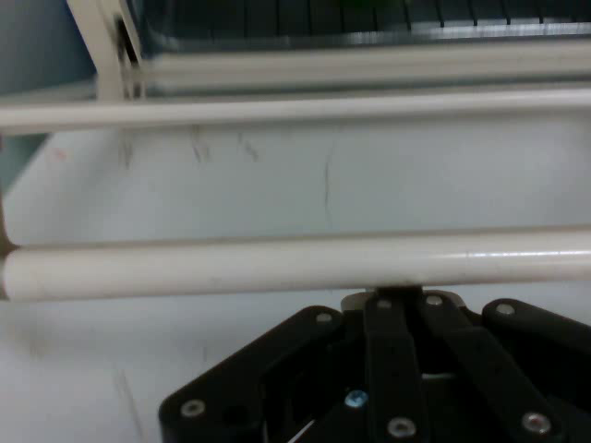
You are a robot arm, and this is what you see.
Distance of the point at x=2, y=283 from the lens?
[A] 26.9 cm [B] 17.0 cm [C] 6.8 cm [D] 10.7 cm

[B]

